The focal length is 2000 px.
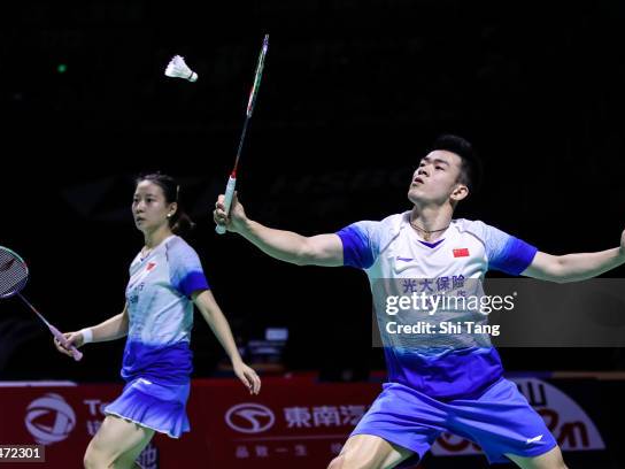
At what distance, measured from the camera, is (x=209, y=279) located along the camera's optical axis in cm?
2464

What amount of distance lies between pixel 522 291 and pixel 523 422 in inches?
630

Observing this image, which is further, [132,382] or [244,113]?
[244,113]

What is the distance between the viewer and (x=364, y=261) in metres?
7.56

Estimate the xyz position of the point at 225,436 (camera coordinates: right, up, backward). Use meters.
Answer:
(-0.58, -1.35, -13.41)

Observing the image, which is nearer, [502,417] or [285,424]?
[502,417]

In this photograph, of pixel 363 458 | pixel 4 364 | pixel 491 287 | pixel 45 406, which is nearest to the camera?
pixel 363 458

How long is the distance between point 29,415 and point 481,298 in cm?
621

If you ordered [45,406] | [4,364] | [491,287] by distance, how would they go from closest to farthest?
[45,406], [491,287], [4,364]

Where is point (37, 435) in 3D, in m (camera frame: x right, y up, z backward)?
(-1.81, -1.32, -13.15)

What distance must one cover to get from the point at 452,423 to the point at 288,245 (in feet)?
2.97

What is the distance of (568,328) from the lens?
22.6m

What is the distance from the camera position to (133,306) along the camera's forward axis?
9.41 meters

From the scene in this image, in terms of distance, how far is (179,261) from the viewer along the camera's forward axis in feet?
30.8

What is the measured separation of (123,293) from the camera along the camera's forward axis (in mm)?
24574

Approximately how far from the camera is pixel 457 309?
746 centimetres

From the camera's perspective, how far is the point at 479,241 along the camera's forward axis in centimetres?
777

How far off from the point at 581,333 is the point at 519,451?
15396 millimetres

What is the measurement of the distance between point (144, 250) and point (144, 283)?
487 mm

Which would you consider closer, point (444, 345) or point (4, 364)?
point (444, 345)

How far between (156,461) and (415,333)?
6101mm

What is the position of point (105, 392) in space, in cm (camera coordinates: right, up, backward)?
(-139, -106, -1340)

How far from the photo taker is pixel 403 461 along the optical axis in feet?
23.2
